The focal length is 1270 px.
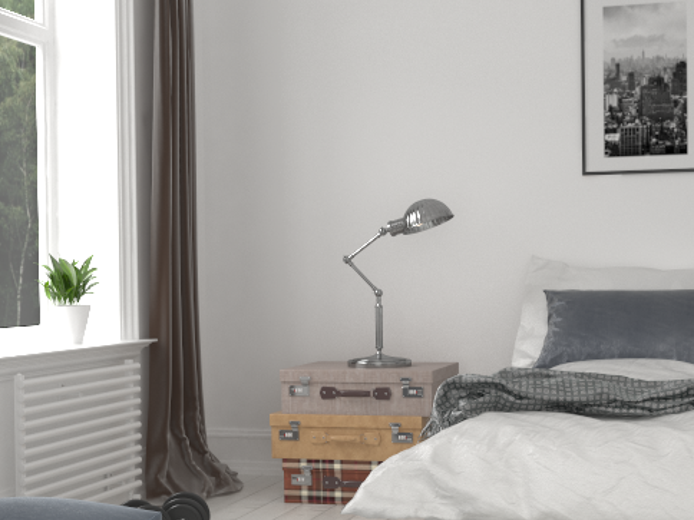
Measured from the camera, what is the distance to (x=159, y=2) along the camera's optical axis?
5.48 meters

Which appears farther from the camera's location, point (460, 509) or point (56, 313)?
point (56, 313)

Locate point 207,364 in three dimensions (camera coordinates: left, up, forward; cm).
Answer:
(67, -50, 610)

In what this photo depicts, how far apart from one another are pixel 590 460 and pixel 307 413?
207 cm

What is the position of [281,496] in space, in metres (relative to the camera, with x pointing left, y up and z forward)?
(0.28, -1.01, 5.40)

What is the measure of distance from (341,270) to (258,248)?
0.42 metres

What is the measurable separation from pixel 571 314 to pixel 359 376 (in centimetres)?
89

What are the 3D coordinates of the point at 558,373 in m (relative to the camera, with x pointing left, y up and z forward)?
(-0.66, -0.35, 3.94)

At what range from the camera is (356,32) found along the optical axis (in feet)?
19.4

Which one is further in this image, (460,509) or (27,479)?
(27,479)

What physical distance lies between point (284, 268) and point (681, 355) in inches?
78.5

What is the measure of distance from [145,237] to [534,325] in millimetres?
1700

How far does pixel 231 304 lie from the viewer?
6.07 meters

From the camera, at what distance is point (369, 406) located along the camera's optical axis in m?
5.13

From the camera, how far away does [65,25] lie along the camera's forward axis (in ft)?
17.7

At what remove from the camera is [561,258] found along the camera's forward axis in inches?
221

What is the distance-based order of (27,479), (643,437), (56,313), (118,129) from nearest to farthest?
(643,437), (27,479), (56,313), (118,129)

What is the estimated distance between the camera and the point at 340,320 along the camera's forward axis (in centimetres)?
591

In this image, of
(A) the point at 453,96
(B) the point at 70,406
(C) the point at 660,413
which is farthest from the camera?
(A) the point at 453,96

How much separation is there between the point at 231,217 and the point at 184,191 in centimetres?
52

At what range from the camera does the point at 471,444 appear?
3420 mm

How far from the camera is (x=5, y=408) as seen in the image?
4405 millimetres

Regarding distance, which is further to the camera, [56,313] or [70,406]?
[56,313]
